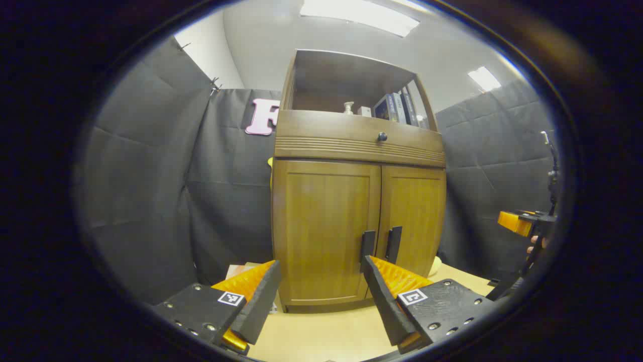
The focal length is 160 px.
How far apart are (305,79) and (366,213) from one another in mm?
735

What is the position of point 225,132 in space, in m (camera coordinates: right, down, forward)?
(-0.649, -0.396, 0.910)

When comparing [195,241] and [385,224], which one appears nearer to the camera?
[385,224]

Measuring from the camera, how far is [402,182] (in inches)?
13.38

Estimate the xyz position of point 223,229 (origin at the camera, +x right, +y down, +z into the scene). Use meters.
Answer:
(-0.601, 0.323, 0.829)

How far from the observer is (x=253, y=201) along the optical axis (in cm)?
93.1

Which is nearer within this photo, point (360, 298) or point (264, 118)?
point (360, 298)

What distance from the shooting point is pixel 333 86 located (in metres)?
0.683

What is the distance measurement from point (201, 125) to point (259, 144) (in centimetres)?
48.4

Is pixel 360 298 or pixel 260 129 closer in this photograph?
pixel 360 298

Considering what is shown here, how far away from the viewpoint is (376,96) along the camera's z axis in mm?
731

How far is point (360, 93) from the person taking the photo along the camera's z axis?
0.730m

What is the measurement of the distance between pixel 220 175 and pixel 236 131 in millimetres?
364

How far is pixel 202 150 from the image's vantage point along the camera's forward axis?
2.689 feet

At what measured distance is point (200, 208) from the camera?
2.534ft

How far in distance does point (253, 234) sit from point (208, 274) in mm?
515

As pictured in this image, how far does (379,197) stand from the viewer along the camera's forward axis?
0.331m
